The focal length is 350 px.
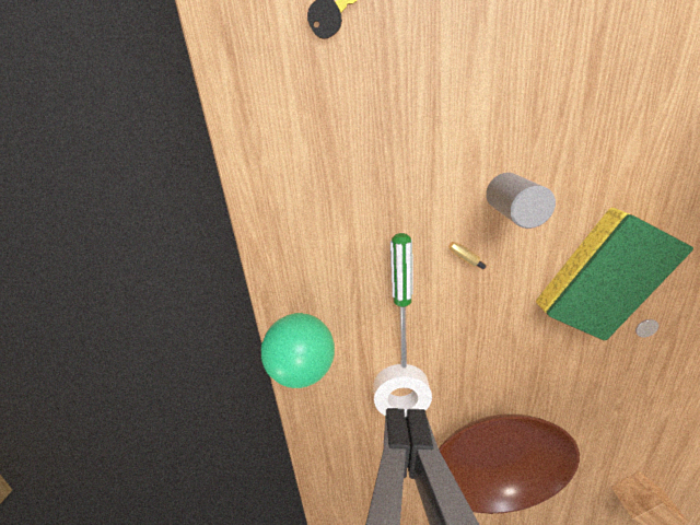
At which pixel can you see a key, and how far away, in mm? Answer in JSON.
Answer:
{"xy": [327, 16], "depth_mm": 236}

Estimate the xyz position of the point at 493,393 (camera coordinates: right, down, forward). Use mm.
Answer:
(159, 144, 382)

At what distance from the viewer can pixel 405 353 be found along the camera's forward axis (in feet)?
1.133

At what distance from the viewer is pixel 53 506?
167.2 centimetres

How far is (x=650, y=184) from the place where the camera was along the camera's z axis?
285 millimetres

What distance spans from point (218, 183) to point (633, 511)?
1.078 m

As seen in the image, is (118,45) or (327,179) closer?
(327,179)

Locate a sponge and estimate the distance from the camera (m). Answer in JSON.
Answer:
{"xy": [611, 273], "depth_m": 0.291}

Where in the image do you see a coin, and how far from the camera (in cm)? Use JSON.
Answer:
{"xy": [646, 328], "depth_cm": 34.3}

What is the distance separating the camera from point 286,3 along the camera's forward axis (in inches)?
9.29

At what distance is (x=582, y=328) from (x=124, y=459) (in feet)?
6.204

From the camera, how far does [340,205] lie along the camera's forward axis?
11.60 inches

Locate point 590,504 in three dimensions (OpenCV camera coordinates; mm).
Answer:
(322, 325, 465)

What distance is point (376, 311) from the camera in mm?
339

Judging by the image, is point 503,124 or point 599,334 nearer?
point 503,124

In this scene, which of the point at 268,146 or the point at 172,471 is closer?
the point at 268,146

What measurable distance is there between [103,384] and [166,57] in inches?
47.26

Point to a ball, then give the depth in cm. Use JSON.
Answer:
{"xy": [298, 350], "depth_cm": 28.5}

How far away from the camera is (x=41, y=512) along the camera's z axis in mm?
1691

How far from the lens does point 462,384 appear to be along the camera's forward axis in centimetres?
37.8

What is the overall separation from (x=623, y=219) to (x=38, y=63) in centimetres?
127.6

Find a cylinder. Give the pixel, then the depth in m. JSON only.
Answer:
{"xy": [521, 199], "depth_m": 0.239}

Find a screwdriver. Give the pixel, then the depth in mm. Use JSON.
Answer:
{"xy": [401, 283], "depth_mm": 306}
